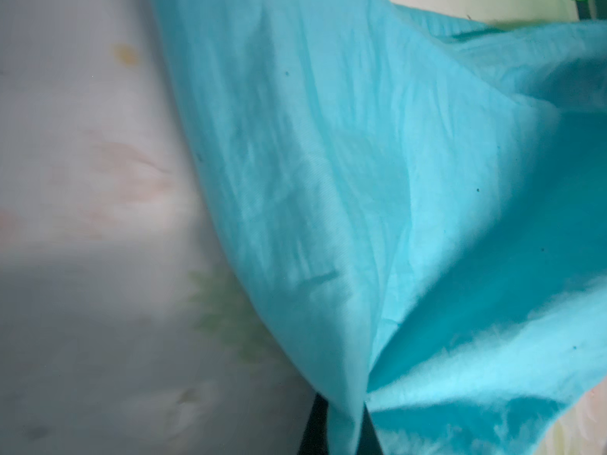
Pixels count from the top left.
Question: What's the lateral misalignment of the turquoise cloth at (377, 173) relative to the jaws (cm)?
Answer: 1.4 to the right

Question: Compute the depth of the turquoise cloth at (377, 173) in camera coordinates. [cm] Number only.
Answer: 10.0

Question: Give the up/down error between the gripper's forward axis and the turquoise cloth at (377, 173), measured in the wrist camera view. [cm]
Answer: 6.3 up

